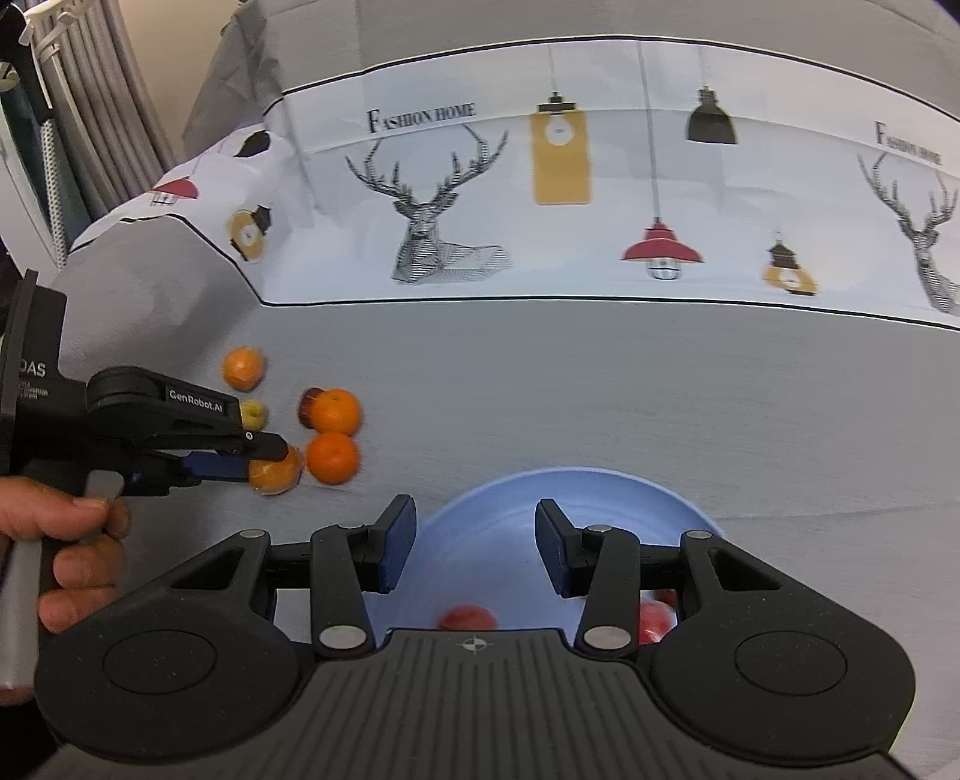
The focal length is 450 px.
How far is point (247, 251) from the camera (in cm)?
43.3
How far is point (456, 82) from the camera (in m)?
0.41
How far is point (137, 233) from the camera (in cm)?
33.4
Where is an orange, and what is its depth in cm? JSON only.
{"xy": [331, 453], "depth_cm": 28.6}
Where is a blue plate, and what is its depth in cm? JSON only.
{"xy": [474, 554], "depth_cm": 24.3}
